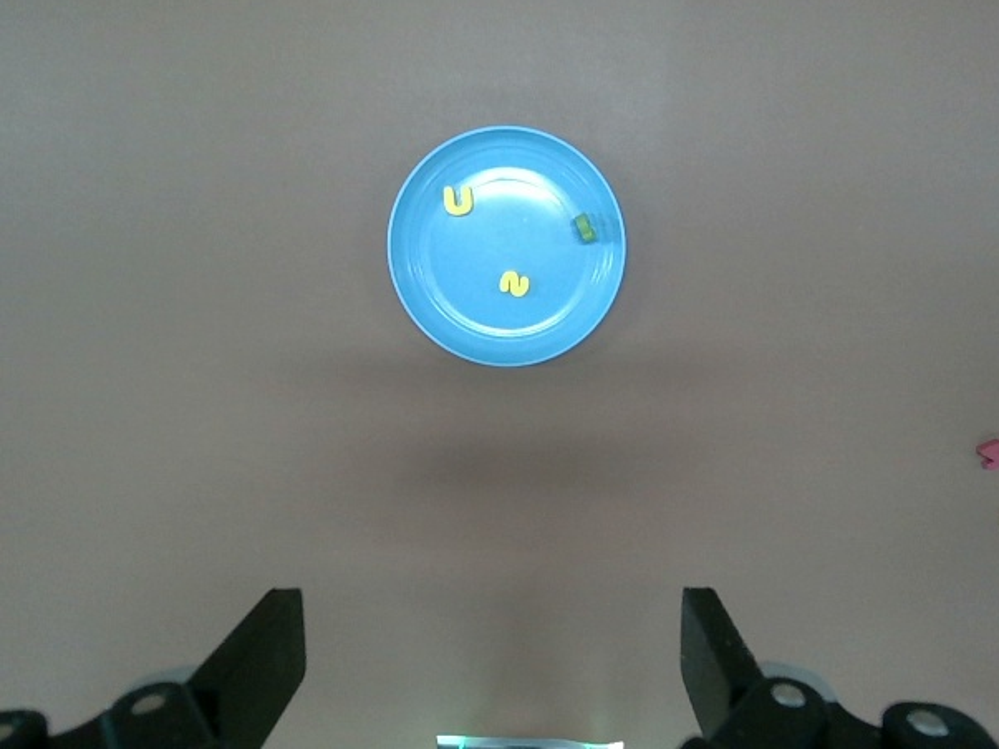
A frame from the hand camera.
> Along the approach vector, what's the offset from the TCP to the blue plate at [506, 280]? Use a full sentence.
The forward offset of the blue plate from the gripper's fingertips along the gripper's pointing direction is 40.2 cm.
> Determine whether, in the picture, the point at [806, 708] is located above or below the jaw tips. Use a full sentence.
In the picture, the point at [806, 708] is below the jaw tips.
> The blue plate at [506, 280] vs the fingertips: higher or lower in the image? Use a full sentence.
In the image, the blue plate at [506, 280] appears higher than the fingertips.
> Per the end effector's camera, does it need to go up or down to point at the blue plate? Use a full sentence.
For the jaws to point directly at the blue plate, the camera frame direction is up.
